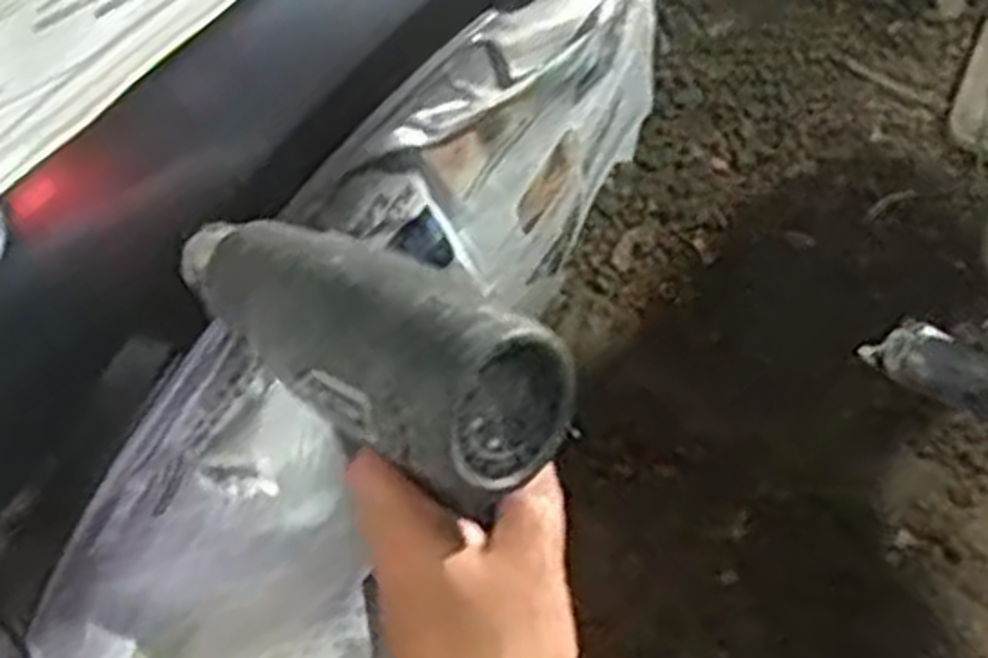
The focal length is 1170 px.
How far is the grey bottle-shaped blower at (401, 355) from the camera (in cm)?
47.4
